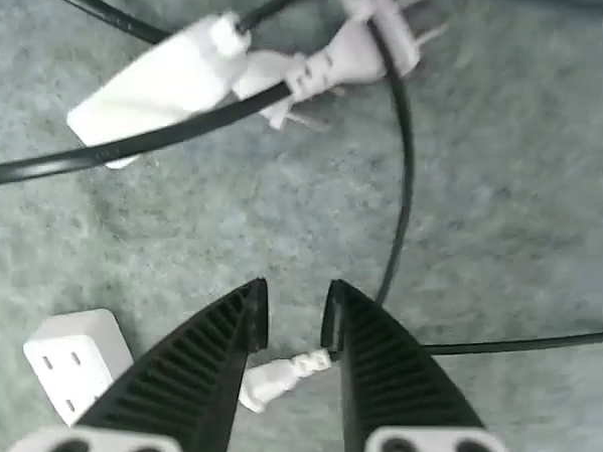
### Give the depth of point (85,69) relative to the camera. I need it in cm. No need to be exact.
Approximately 15 cm.

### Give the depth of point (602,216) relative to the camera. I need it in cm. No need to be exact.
Approximately 17 cm.

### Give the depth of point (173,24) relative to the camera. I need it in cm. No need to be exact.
Approximately 15 cm.

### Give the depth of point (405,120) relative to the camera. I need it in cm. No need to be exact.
Approximately 15 cm.

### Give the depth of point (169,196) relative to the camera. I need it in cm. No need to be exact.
Approximately 17 cm.

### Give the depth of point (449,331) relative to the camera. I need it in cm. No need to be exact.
Approximately 19 cm.

